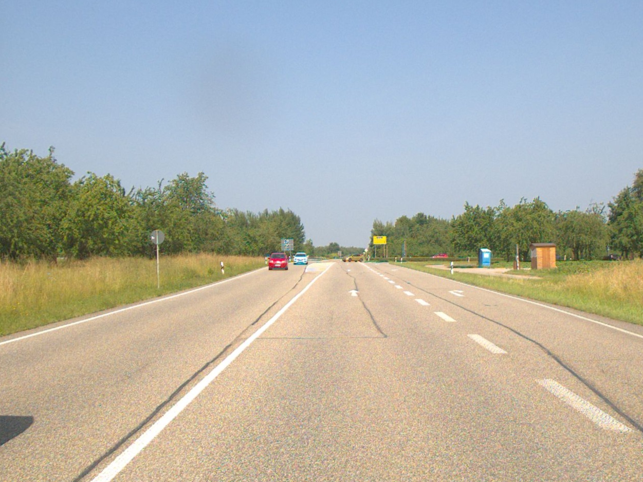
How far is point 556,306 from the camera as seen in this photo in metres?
24.2

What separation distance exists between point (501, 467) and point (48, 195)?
170ft

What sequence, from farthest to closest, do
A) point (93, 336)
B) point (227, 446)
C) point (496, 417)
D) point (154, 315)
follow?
1. point (154, 315)
2. point (93, 336)
3. point (496, 417)
4. point (227, 446)

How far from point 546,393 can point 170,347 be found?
7330 mm

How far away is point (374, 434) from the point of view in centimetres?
715

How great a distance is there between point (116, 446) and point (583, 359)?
7.57 m

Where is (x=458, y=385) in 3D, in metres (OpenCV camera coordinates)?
(1.65, 1.65, 9.88)

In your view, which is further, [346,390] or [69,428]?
[346,390]

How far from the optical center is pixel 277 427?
24.9ft

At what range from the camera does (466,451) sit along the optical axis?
6454 millimetres

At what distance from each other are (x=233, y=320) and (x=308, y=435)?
1281 centimetres

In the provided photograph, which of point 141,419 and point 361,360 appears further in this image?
point 361,360

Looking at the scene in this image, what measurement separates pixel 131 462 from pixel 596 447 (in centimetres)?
372

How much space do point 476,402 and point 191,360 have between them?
5114 mm

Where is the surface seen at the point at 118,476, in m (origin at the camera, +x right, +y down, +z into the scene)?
(-1.44, 1.59, 5.96)

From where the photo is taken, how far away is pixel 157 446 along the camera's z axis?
22.6ft

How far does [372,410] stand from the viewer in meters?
8.32

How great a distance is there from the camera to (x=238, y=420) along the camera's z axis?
795 cm

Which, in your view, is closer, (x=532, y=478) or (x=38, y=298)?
(x=532, y=478)

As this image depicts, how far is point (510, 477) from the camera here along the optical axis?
19.2 feet

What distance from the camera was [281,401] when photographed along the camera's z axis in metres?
9.04

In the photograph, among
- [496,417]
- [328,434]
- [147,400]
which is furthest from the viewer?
[147,400]

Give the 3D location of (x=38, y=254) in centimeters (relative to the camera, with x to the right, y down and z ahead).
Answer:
(-252, 12, 756)
